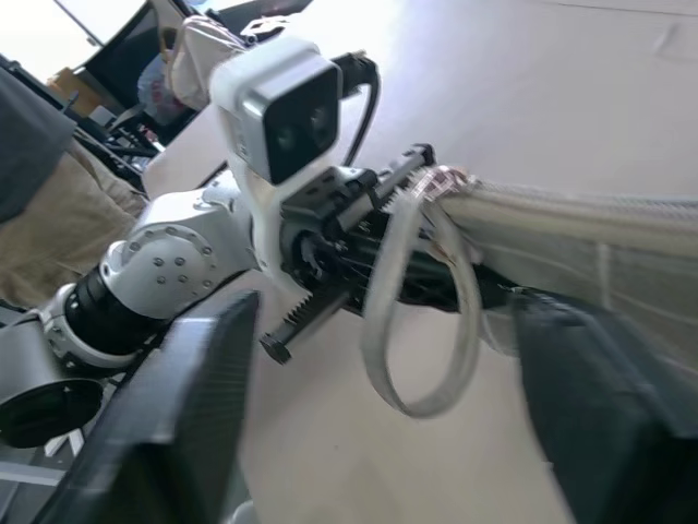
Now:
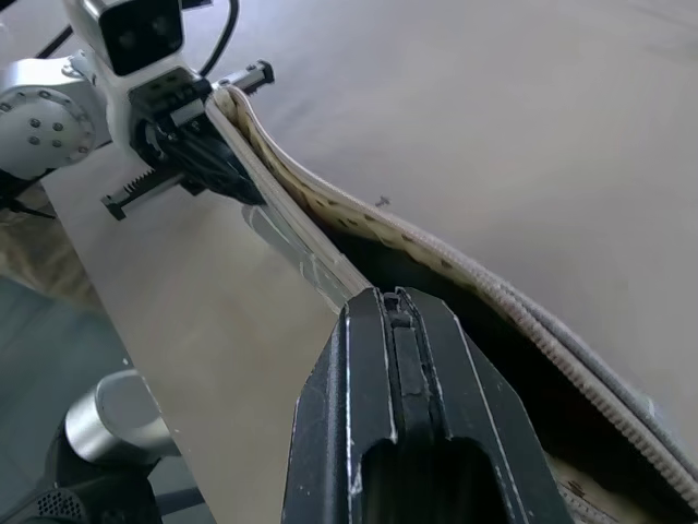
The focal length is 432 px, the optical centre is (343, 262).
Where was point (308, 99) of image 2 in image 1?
hidden
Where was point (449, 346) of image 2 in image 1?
on the gripper
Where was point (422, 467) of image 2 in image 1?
on the gripper
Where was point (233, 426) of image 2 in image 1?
out of view
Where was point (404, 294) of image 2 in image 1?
on the gripper
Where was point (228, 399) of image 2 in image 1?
out of view
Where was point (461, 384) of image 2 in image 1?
on the gripper
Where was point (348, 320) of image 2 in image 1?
on the gripper
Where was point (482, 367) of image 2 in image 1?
on the gripper
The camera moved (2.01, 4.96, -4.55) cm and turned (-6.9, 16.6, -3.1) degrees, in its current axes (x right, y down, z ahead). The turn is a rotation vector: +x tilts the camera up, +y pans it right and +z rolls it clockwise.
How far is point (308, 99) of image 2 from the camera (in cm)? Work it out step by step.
In image 1: hidden, so can't triangulate
Depth ≈ 30.6 cm
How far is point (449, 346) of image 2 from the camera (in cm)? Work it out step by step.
In image 1: it moves with the camera, so can't triangulate
Depth ≈ 6.9 cm
